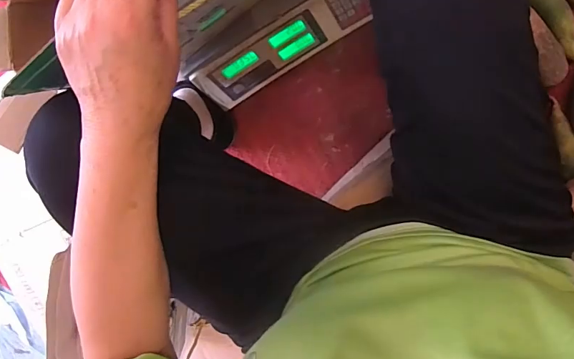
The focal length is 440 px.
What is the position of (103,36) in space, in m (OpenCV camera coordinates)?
(-0.103, -0.074, 0.216)

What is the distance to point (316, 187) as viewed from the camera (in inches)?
29.36

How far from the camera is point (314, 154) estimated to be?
72.6 centimetres

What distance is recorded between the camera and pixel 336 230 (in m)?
0.43

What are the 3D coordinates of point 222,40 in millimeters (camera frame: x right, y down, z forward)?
(-91, -182, 565)

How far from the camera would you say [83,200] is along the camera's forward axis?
26.8 cm

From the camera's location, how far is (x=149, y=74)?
23.7 centimetres

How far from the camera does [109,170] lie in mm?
258

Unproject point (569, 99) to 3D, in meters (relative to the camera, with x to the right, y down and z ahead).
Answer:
(0.476, -0.128, 0.626)

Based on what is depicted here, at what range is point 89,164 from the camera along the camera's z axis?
0.26 metres

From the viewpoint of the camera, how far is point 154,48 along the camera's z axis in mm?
232

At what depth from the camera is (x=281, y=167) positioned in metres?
0.74
